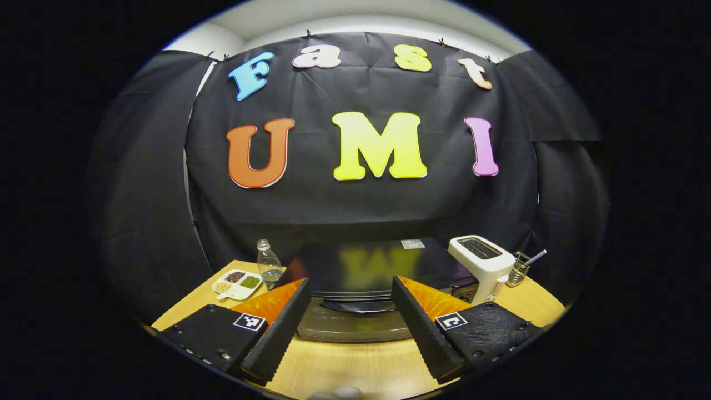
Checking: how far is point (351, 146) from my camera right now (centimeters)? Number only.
55.7

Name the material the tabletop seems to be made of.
Light-coloured wood or wood laminate.

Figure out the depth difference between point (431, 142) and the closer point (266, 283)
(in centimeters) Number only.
21.6

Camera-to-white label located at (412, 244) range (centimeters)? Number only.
34.7

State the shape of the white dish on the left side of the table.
It is roughly rectangular with rounded corners and is divided into compartments.

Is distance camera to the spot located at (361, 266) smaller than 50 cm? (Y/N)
Y

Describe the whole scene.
A fisheye view shows a two-jawed gripper over a light table, with a glossy dark object in the middle, a divided dish and a clear bottle on the left, and a white device and a holder on the right. Behind the table hangs a black backdrop with large colourful letters on it.

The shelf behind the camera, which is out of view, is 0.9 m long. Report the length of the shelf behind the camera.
The shelf behind the camera is 0.9 m long.

